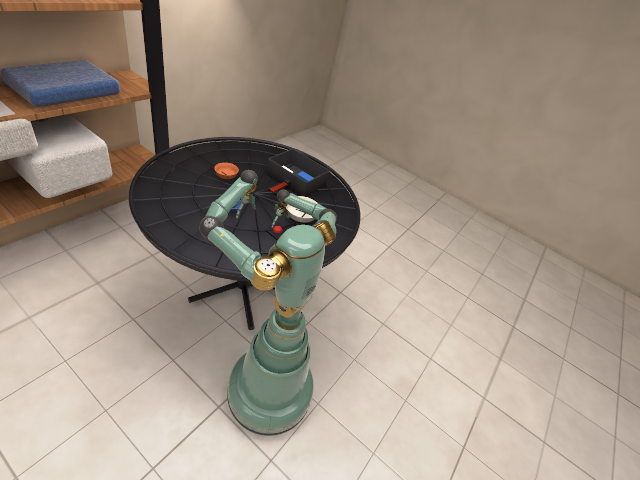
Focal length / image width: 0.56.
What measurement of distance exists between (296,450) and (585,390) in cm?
215.5

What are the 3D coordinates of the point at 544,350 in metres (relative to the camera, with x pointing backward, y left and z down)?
(-2.827, -1.744, 0.858)

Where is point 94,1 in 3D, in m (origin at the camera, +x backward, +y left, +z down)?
(-1.845, 1.143, -1.209)

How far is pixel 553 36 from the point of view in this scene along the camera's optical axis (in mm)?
3132

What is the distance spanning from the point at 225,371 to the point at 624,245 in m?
3.79

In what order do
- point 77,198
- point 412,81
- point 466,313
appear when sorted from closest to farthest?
point 77,198
point 466,313
point 412,81

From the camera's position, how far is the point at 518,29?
10.684ft

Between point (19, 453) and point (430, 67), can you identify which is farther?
point (430, 67)

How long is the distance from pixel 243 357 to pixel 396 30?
364.7cm

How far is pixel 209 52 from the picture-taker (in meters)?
3.03

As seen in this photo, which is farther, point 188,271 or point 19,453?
point 188,271

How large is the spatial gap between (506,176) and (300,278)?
333.8 centimetres

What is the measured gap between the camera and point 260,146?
101.71 inches

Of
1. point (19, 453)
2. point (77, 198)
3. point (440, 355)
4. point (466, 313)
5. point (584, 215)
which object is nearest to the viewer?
point (19, 453)

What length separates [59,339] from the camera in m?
2.11

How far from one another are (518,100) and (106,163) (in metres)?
3.57

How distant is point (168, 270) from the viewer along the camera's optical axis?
2.64 m

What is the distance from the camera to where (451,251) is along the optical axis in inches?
138.26

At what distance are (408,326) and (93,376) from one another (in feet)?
6.69

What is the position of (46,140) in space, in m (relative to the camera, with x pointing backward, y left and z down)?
(-2.101, 1.579, -0.574)

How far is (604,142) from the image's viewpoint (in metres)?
3.23

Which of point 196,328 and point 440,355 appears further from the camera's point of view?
point 440,355

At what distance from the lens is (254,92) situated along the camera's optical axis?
3691 mm
